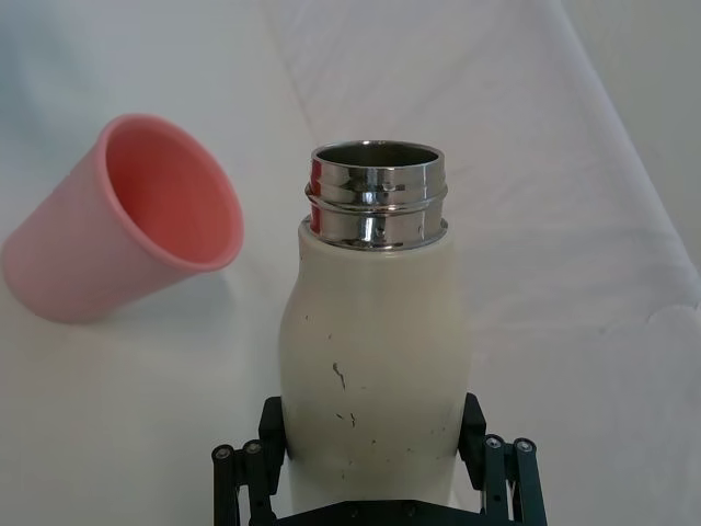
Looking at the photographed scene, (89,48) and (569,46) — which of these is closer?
(89,48)

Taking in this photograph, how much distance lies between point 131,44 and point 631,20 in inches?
17.73

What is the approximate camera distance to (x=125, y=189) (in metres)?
0.195

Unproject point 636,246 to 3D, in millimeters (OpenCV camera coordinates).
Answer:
(266, -22, 401)

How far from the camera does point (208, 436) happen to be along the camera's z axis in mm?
235

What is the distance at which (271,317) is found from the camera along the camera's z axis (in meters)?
0.328

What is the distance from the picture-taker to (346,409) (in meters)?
0.128

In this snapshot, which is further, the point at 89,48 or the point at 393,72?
the point at 393,72

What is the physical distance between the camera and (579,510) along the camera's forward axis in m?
0.428

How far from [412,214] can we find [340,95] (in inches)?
18.21

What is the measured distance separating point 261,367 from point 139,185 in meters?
0.148

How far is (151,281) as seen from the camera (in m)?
0.164

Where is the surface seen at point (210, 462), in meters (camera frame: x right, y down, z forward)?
(-0.076, 0.103, 0.229)

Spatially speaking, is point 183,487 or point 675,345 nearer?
point 183,487

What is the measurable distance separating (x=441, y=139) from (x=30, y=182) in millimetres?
385

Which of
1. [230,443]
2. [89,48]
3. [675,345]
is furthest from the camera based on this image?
[675,345]

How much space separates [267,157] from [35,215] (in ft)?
0.910

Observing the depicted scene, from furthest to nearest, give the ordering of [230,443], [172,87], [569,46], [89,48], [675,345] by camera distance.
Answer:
[569,46] > [675,345] > [172,87] > [89,48] > [230,443]

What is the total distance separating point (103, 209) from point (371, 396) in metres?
0.108

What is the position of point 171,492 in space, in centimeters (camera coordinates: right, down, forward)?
(-8.7, 10.6, 20.3)

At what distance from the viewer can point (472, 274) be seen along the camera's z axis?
18.49 inches

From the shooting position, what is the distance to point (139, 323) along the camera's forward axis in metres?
0.227

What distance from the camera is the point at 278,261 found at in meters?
0.370
